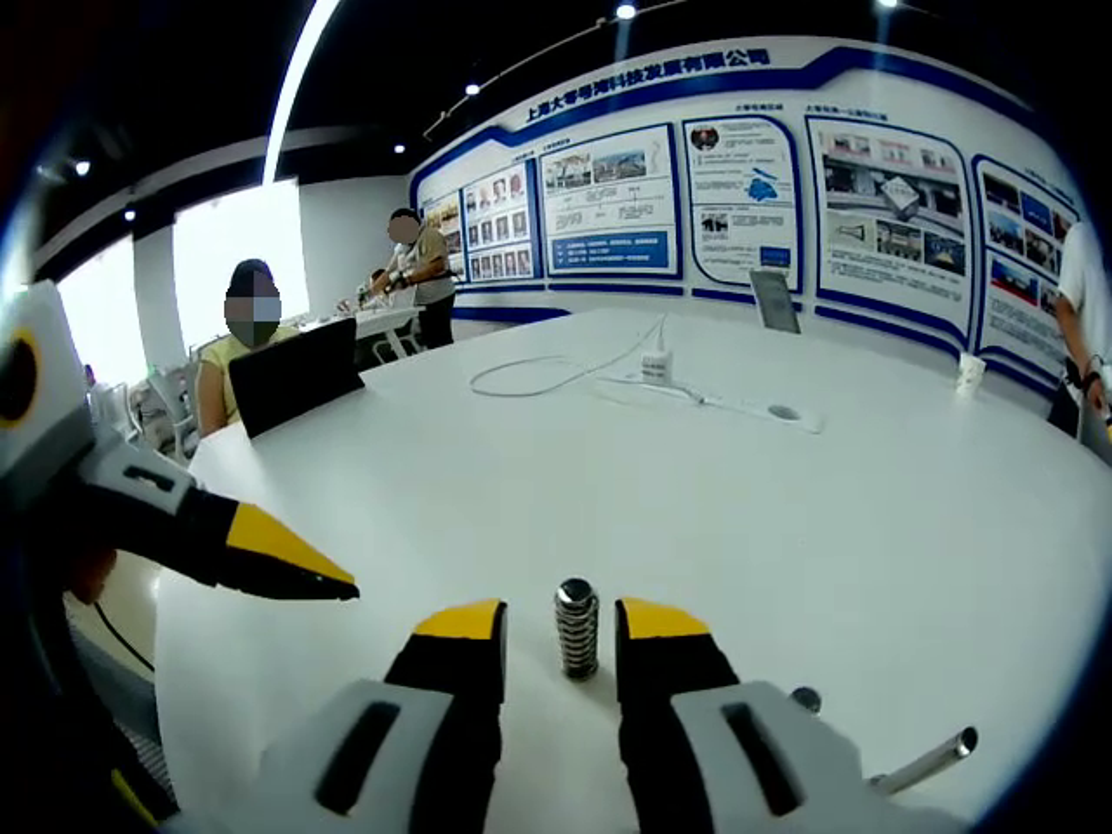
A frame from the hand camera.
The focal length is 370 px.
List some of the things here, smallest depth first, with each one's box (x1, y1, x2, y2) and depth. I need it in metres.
1. metal spring: [554, 579, 599, 681]; 0.109 m
2. black laptop: [228, 318, 363, 438]; 0.421 m
3. white power adapter: [641, 323, 672, 387]; 0.433 m

